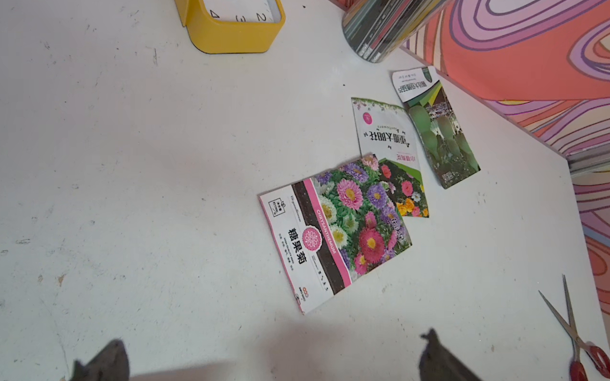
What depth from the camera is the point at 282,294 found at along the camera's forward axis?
0.986 ft

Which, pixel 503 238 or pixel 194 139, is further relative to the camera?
pixel 503 238

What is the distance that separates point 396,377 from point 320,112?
0.280 metres

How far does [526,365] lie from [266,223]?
410 mm

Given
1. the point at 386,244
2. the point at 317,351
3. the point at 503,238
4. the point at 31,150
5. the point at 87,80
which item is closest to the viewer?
the point at 31,150

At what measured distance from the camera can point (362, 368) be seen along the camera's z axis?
1.078 feet

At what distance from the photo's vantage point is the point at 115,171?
0.806 ft

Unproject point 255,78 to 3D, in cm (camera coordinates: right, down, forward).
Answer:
(-5.6, -11.7, 34.7)

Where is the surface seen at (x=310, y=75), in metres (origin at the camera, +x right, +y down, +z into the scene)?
(0.005, -0.134, 0.396)

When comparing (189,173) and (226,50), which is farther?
(226,50)

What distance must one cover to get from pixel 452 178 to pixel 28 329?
502 mm

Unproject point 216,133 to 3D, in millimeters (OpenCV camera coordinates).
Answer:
(-88, -53, 304)

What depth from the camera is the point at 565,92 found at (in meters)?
0.626

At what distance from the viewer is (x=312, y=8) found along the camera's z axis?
1.411 ft

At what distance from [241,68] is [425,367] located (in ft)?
1.032

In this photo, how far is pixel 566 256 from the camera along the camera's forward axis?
615mm

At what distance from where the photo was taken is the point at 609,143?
0.732m

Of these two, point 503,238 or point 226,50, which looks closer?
point 226,50

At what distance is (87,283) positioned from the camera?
0.218 meters

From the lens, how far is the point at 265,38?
0.338 metres

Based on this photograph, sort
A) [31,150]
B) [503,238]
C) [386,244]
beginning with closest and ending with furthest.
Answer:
1. [31,150]
2. [386,244]
3. [503,238]

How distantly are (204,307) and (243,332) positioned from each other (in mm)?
39

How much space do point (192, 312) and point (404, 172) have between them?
309 millimetres
